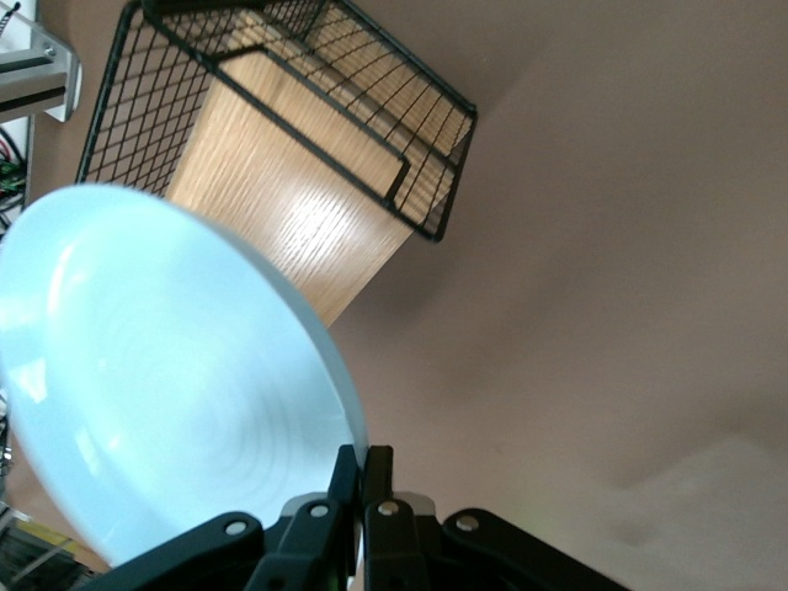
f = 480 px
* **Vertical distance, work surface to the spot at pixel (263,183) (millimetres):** 155
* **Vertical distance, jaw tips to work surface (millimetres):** 338
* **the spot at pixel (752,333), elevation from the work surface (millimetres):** 0
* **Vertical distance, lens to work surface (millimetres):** 436
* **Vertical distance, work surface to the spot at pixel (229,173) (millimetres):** 154
